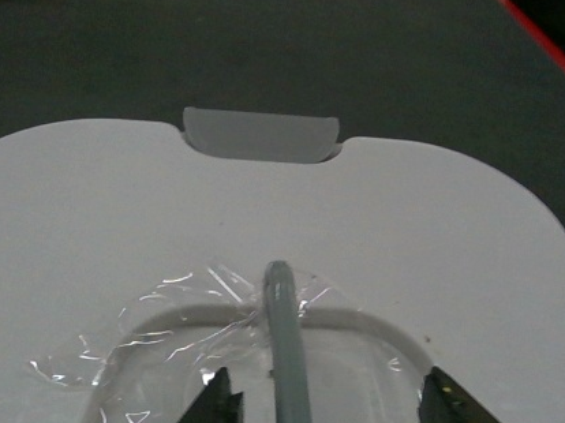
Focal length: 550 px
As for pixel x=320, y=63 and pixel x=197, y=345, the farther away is pixel x=320, y=63.
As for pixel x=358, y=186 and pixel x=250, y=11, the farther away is pixel x=250, y=11.
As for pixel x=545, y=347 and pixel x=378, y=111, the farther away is pixel x=378, y=111.
